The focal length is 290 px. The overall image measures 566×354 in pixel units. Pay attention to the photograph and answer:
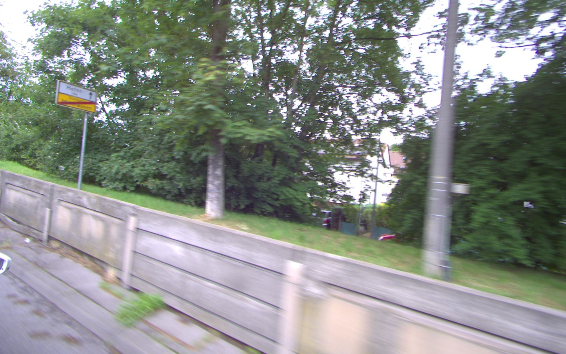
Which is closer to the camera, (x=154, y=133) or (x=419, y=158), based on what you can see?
(x=419, y=158)

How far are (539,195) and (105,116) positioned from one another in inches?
617

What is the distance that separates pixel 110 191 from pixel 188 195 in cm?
257

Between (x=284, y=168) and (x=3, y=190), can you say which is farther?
(x=284, y=168)

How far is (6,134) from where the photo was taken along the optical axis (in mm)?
16493

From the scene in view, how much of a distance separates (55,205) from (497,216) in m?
7.78

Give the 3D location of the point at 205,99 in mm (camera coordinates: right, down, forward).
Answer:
(-1531, -1611, 5682)

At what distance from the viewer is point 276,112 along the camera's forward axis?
6.39 m

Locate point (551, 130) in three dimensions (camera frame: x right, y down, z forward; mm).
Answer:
(5650, -1114, 6163)

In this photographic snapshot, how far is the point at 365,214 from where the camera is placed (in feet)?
71.0

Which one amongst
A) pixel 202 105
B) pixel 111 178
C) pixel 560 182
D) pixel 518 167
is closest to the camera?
pixel 202 105

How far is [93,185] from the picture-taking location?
11927 millimetres

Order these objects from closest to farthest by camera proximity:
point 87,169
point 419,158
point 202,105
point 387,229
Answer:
point 202,105 < point 419,158 < point 87,169 < point 387,229

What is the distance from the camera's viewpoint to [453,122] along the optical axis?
453 cm

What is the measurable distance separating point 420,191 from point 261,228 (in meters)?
4.35

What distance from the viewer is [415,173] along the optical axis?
844 cm

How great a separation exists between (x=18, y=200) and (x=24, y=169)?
495 inches

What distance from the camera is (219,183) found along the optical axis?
6.94 metres

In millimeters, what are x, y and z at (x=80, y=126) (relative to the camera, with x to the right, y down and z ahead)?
(-7903, -2188, 11248)

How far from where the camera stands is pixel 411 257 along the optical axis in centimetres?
636

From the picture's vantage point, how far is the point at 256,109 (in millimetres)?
6654

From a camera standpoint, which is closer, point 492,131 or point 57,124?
point 492,131

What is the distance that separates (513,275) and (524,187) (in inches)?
66.0
